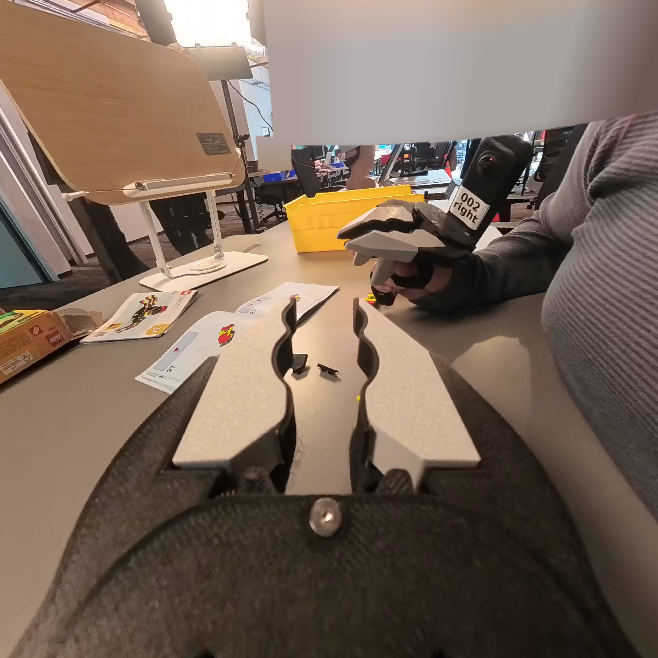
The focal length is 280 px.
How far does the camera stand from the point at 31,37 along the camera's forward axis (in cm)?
34.7

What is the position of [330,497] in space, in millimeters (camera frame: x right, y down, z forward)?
(0, 32, 53)

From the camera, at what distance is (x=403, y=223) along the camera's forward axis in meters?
0.255

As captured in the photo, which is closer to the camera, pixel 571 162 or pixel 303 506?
pixel 303 506

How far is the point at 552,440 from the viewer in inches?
7.12

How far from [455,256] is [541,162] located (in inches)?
169.53

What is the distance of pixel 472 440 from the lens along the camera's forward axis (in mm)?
68

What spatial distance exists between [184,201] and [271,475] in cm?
305.2

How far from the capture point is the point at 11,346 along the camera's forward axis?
0.964 ft

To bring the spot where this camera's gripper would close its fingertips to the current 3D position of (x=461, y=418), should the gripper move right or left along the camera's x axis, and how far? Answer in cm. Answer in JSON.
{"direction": "right", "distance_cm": 3.5}

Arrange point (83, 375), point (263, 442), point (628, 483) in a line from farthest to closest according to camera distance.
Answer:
point (83, 375) > point (628, 483) > point (263, 442)

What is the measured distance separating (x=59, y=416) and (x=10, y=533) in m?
0.104

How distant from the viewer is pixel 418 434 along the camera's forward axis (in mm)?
69

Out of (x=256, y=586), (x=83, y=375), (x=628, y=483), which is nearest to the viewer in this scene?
(x=256, y=586)

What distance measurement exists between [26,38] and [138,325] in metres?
0.376

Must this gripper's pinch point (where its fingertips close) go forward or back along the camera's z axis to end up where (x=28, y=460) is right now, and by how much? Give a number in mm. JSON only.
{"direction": "forward", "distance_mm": 53}

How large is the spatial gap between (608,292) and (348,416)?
181mm

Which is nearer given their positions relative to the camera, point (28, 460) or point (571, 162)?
point (28, 460)

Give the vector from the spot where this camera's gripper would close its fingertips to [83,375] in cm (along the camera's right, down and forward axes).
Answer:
(-26.1, 6.4, 14.1)

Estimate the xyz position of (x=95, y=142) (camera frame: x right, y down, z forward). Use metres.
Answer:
(-0.331, -0.265, 0.391)

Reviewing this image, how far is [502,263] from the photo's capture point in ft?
1.087

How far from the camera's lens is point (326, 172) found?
193.25 inches

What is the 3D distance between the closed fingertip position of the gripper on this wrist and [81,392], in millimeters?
278

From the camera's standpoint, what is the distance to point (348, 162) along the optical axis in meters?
1.854

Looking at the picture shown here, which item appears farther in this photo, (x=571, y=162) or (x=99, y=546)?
(x=571, y=162)

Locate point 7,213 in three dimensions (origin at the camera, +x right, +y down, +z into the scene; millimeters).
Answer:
(-3373, -1212, 2892)

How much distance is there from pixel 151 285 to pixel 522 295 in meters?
0.609
